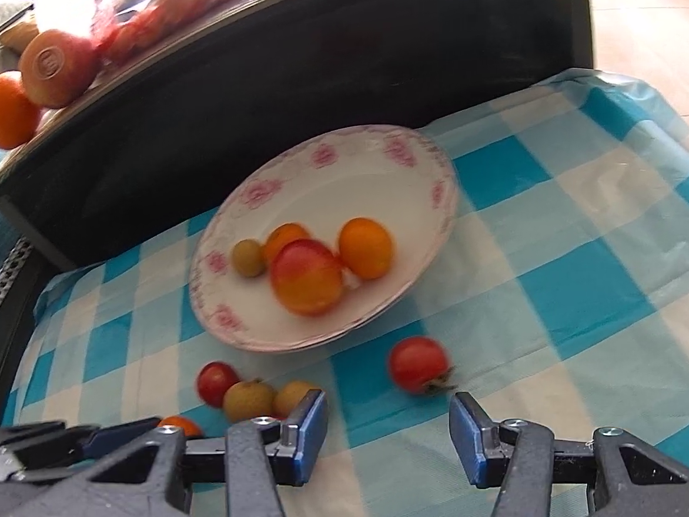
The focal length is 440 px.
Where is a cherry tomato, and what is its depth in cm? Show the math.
Pixel: (418, 364)
Edges: (387, 365), (451, 365)
Size in the image = 451 - 387 = 64 px
True size ≈ 3.0 cm
Distance from the camera = focal length · true size / size in the image = 440 · 3.0 / 64 = 20.6 cm
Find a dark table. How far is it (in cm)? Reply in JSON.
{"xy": [324, 37], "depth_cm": 26.8}
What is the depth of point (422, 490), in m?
0.18
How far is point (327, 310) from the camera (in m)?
0.24
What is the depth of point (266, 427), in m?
0.10
